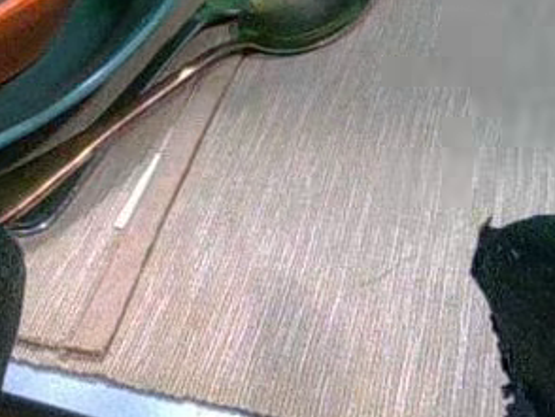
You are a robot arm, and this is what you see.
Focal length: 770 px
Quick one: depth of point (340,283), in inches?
8.3 inches, roughly.

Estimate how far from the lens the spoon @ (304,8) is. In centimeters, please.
Estimated at 30.0 centimeters.

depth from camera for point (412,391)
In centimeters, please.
Approximately 18.9 centimeters.

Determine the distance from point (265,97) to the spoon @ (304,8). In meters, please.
The distance is about 0.054 meters.

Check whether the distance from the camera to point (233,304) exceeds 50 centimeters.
No.

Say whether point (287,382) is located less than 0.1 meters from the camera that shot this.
No.

